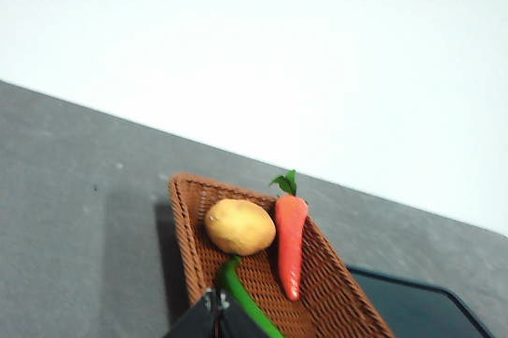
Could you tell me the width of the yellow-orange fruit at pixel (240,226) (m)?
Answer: 0.081
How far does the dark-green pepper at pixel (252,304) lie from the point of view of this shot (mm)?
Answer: 379
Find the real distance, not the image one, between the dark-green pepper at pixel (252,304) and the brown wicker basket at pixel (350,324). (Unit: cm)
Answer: 10.4
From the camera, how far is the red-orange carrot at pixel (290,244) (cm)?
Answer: 48.0
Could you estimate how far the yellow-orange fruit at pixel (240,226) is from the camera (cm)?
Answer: 45.4
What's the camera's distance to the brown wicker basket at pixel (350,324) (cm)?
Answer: 40.8
